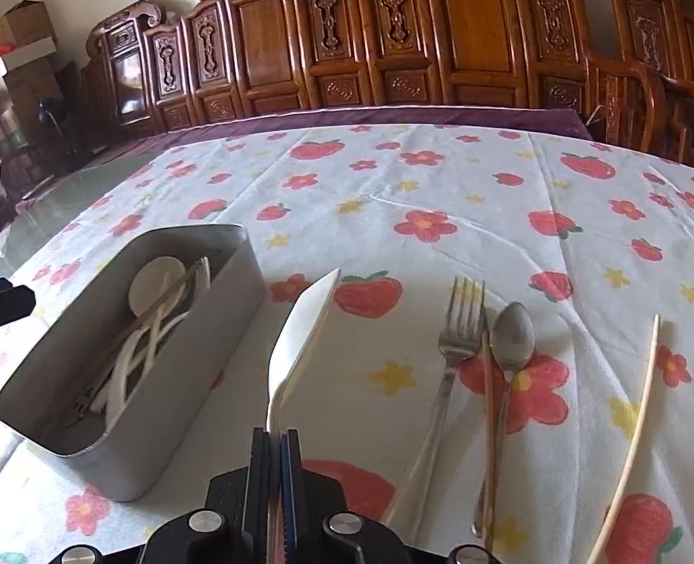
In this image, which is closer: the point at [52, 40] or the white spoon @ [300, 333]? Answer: The white spoon @ [300, 333]
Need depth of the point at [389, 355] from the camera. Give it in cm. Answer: Around 24.8 cm
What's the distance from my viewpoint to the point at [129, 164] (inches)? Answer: Around 30.3 in
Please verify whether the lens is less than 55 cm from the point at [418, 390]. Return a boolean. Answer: True
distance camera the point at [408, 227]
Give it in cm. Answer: Around 36.4 cm
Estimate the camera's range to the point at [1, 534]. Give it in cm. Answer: Around 15.2 cm
